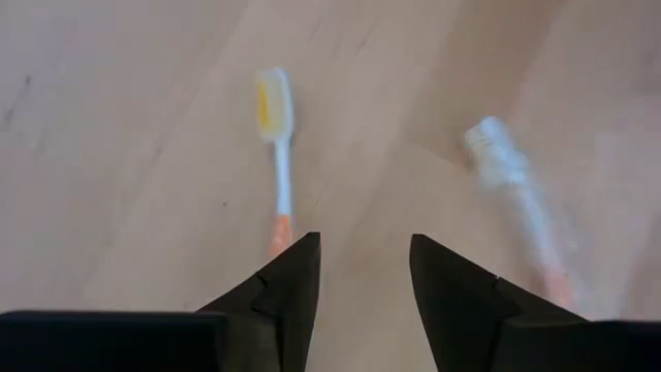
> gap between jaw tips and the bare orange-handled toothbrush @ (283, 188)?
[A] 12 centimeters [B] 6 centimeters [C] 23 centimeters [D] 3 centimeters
B
